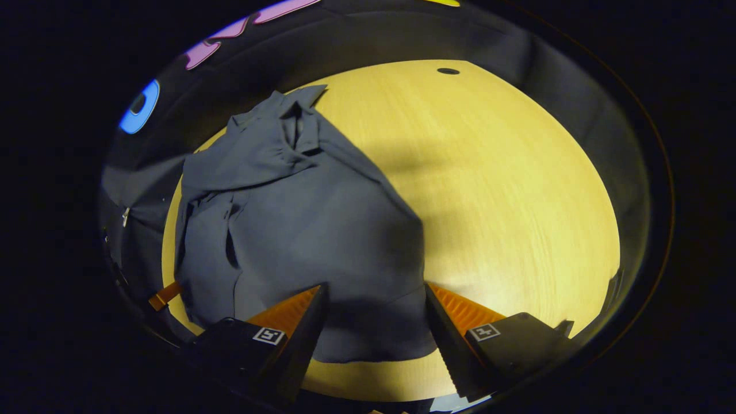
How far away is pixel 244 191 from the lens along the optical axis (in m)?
0.242

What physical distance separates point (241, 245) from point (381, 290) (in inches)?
6.62

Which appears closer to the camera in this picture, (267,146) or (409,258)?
(409,258)

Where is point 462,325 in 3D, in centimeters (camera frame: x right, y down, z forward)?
(5.3, 7.3, 7.6)

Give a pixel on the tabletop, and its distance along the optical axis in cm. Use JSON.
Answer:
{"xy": [506, 190], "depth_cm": 16.1}

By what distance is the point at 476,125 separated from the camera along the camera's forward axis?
0.671 ft

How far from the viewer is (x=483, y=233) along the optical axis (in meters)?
0.152

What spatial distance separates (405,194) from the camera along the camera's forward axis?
0.617 feet

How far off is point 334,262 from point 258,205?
0.472ft

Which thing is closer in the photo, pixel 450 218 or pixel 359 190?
pixel 450 218

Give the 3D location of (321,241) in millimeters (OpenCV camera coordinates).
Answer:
(-47, 33, 179)

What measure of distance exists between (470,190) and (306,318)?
19.3 cm

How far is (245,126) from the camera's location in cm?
35.9

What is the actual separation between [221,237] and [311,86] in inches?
16.04

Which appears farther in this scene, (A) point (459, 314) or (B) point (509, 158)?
(B) point (509, 158)

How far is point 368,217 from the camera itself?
180mm

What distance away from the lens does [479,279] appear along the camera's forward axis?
13.6cm

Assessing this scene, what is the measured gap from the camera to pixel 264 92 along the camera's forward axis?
0.368m
